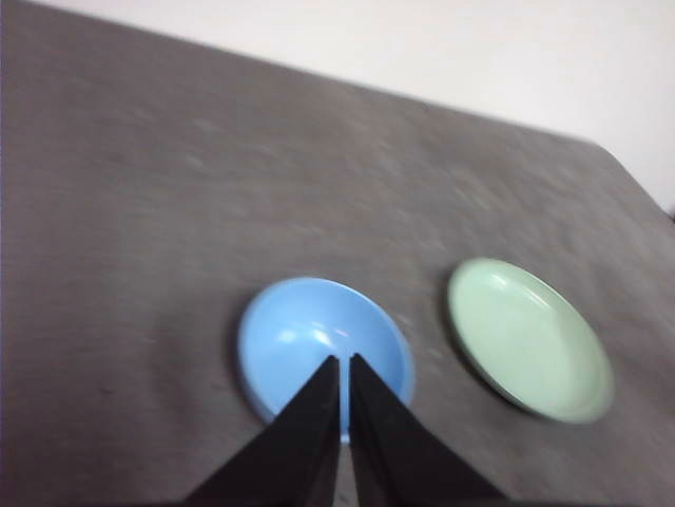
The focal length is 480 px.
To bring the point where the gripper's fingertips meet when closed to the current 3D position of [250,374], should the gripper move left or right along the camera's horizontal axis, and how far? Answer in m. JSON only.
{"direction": "left", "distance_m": 0.066}

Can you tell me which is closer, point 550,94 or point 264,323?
point 264,323

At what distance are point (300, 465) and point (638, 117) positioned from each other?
1.249 metres

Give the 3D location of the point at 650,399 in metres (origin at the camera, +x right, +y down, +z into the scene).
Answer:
(0.366, 0.175, 0.577)

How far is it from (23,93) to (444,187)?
518 mm

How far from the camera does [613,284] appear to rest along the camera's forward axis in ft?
2.367

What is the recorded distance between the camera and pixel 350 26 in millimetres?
718

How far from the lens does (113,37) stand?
59.7cm

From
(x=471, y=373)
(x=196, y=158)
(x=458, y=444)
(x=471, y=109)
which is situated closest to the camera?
(x=458, y=444)

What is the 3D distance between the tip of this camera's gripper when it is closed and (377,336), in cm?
29.1

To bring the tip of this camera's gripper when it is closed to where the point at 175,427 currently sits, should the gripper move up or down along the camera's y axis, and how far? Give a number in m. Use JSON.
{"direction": "down", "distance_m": 0.089}

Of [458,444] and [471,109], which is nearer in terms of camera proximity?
[458,444]

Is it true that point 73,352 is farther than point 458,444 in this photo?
No

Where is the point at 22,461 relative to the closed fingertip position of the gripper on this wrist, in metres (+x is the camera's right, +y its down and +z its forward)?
(-0.191, 0.092, 0.158)

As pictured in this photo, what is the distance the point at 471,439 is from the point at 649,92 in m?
0.948

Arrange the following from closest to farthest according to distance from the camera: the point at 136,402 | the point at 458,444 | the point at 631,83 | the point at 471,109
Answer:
the point at 136,402 < the point at 458,444 < the point at 471,109 < the point at 631,83

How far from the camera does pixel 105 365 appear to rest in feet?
1.109

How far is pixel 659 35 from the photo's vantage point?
91.2 cm

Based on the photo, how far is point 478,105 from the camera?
922 mm

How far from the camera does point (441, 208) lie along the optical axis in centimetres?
66.0

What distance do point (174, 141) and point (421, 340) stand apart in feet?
1.106

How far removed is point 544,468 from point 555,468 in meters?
0.013

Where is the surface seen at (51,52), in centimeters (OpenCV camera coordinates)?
(-32.5, -22.3, 53.1)

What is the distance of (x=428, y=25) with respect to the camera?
2.482 feet

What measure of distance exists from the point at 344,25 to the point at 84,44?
0.351m

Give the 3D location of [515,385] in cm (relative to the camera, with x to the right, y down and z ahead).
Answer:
(17.3, 13.3, 48.9)

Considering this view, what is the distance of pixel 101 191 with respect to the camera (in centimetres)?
43.5
